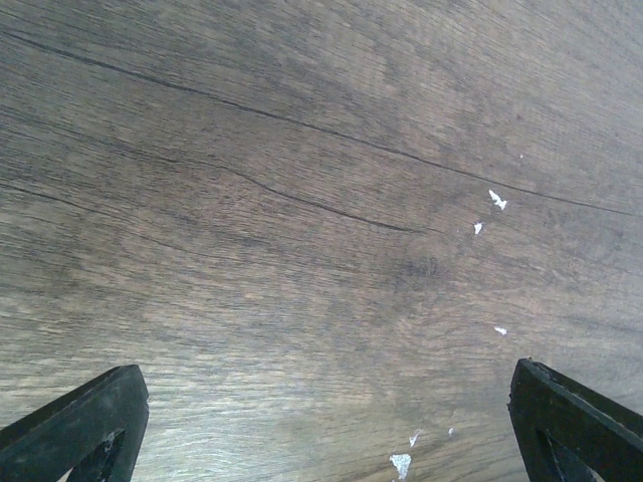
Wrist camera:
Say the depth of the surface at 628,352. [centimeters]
It's 27.8 centimeters away.
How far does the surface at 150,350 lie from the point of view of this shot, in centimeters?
Around 13.2 centimeters.
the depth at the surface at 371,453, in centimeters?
I'd estimate 17.9 centimeters.
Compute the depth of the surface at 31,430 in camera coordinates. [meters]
Around 0.062 meters.
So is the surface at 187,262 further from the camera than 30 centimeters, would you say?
No.
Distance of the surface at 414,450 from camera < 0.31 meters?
Yes.
